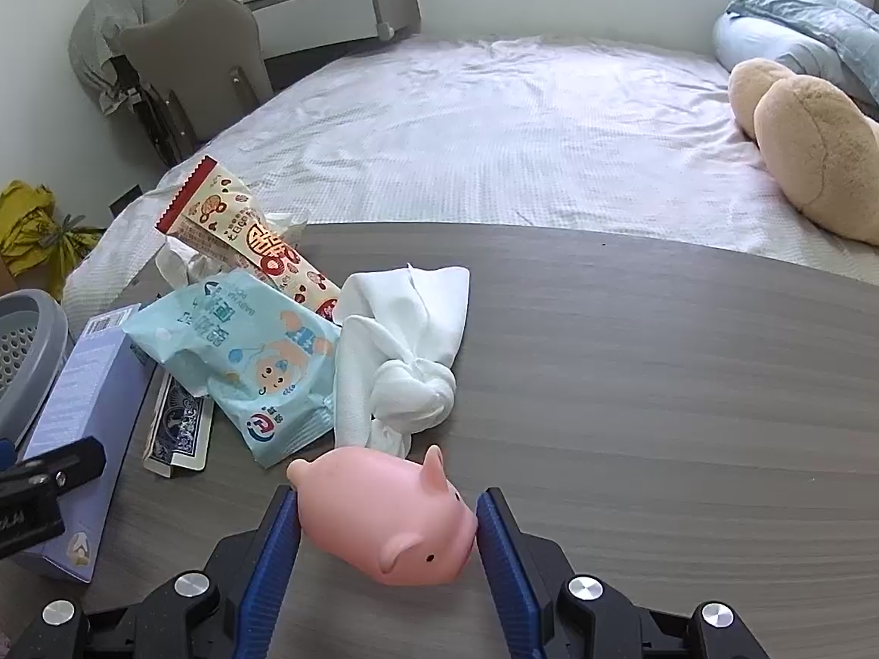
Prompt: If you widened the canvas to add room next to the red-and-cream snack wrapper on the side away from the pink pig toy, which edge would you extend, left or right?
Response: left

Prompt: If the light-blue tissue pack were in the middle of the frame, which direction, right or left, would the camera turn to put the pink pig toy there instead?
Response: right

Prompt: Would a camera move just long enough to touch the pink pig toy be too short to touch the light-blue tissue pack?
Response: yes

